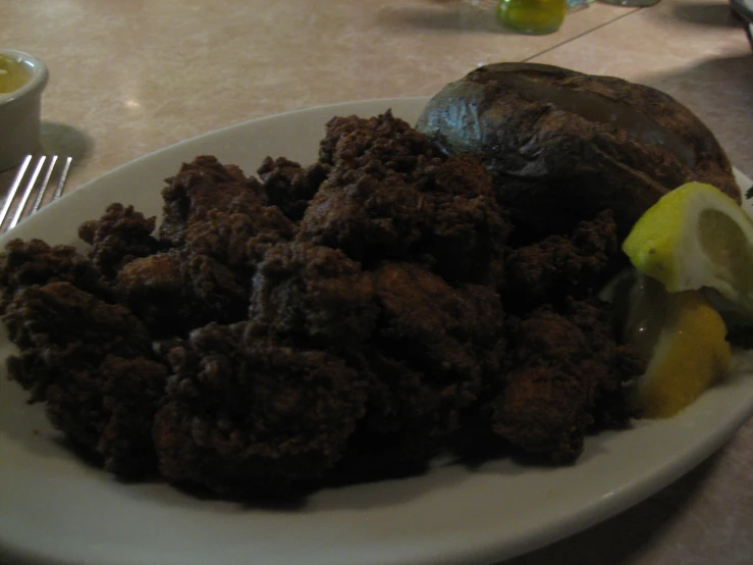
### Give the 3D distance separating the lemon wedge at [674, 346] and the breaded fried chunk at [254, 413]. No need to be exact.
5 inches

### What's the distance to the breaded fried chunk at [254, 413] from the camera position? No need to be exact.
11 inches

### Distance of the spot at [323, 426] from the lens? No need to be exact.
11 inches

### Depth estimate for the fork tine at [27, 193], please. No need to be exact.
17 inches

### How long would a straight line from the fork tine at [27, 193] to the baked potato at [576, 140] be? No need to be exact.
10 inches

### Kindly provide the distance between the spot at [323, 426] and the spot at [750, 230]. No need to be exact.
6 inches

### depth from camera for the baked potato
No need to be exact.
13 inches

